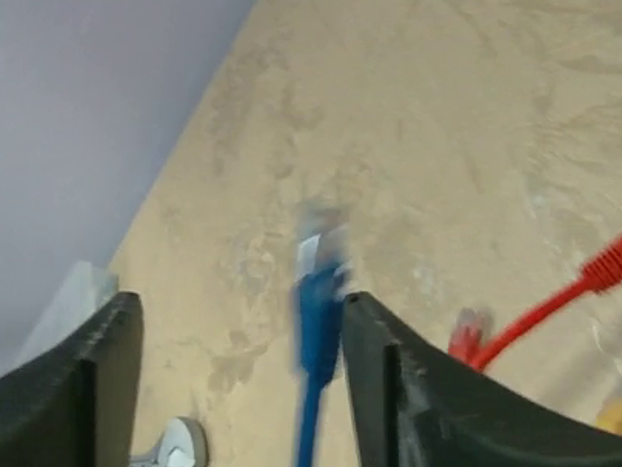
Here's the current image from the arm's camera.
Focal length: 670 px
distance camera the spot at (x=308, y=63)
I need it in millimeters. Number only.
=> 491
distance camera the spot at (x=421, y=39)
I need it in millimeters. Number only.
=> 392
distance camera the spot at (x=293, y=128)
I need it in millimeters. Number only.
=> 481
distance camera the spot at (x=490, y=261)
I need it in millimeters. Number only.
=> 305
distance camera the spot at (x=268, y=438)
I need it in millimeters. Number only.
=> 399
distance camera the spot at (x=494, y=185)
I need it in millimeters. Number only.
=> 316
